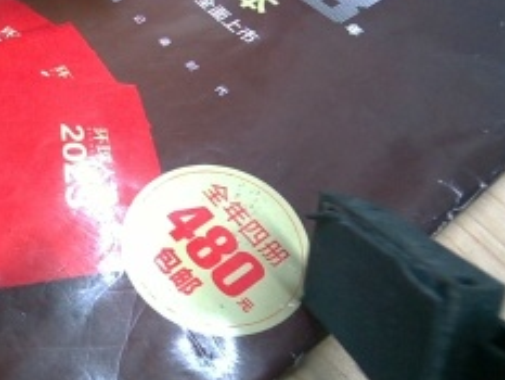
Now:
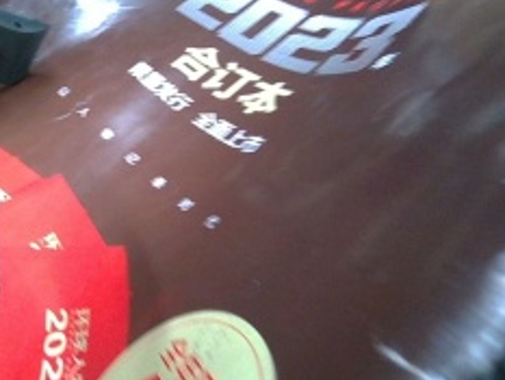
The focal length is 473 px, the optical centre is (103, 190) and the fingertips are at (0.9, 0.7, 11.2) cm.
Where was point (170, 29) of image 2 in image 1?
out of view
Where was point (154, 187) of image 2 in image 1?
[162, 45]
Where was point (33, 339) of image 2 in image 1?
[49, 145]
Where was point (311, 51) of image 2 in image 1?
out of view
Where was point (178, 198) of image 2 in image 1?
[185, 59]
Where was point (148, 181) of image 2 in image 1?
[155, 39]
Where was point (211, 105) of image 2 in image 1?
out of view
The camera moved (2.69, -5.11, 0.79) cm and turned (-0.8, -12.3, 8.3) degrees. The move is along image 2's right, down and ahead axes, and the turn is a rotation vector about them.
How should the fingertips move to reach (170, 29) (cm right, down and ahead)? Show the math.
In image 1: out of view, so can't triangulate
Depth ≈ 15.7 cm
Right of the camera = (x - centre x) · depth / focal length = (170 - 103) · 15.7 / 473 = 2.2 cm
Down from the camera = (y - centre y) · depth / focal length = (29 - 190) · 15.7 / 473 = -5.3 cm
From the fingertips = (right, down, depth) - fingertips = (2.2, -5.3, 15.7) - (0.9, 0.7, 11.2) = (1.3, -6.0, 4.5) cm
Between the fingers? no
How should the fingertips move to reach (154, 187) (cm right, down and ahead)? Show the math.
In image 1: (162, 45)
Lens distortion: small
With the camera's turn undone = (162, 45) rotated by (0.8, 12.3, -8.3) degrees = (246, 16)
Shift in y = 16 - 187 = -171 px
Pixels from centre = 16 - 190 = -174 px
Depth = (focal length · move down - pixels from centre · move ahead) / shift = (473 · (-5.11) - (-174) · 0.79) / (-171) = (-2417.03 - (-137.46)) / (-171) = -2279.57 / (-171) = 13.3 cm
Right of the camera = (x - centre x) · depth / focal length = (154 - 103) · 13.3 / 473 = 1.4 cm
Down from the camera = (y - centre y) · depth / focal length = (187 - 190) · 13.3 / 473 = -0.1 cm
From the fingertips = (right, down, depth) - fingertips = (1.4, -0.1, 13.3) - (0.9, 0.7, 11.2) = (0.5, -0.8, 2.1) cm
Between the fingers? no
